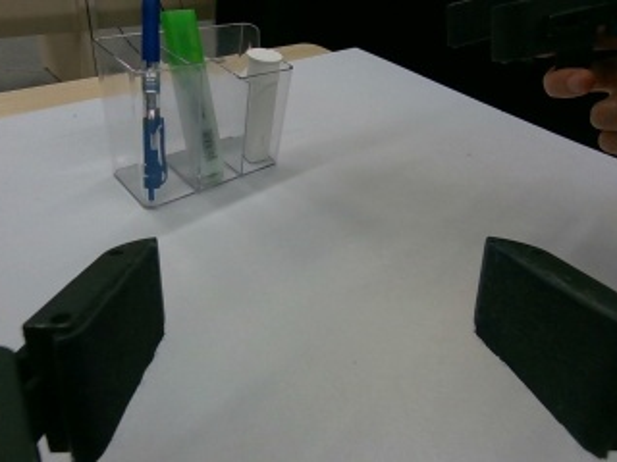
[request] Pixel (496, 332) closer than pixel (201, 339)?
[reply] Yep
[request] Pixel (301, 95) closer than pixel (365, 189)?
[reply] Nope
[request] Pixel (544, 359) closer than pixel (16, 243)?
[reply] Yep
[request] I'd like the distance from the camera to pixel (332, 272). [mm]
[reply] 282 mm
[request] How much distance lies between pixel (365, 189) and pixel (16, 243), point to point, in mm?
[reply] 261 mm
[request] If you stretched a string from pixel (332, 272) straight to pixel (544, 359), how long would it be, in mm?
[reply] 202 mm
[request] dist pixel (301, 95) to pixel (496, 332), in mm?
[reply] 447 mm
